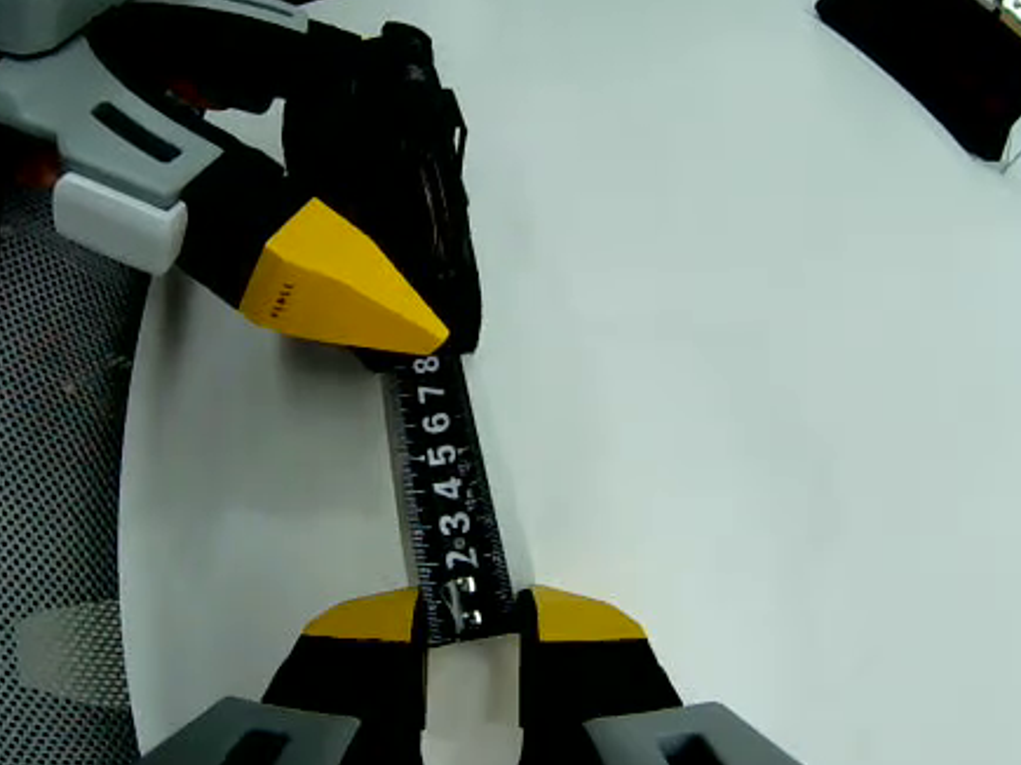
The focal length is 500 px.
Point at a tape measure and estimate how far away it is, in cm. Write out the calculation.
Position in the image: (430, 416)
Opposite edges: (402, 508), (490, 489)
Size in the image = √((490 − 402)² + (508 − 489)²) = 90 px
True size ≈ 2.2 cm
Distance from the camera = focal length × true size / size in the image = 500 × 2.2 / 90 = 12.2 cm
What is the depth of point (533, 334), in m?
0.167
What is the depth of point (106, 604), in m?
0.138
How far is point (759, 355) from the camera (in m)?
0.157
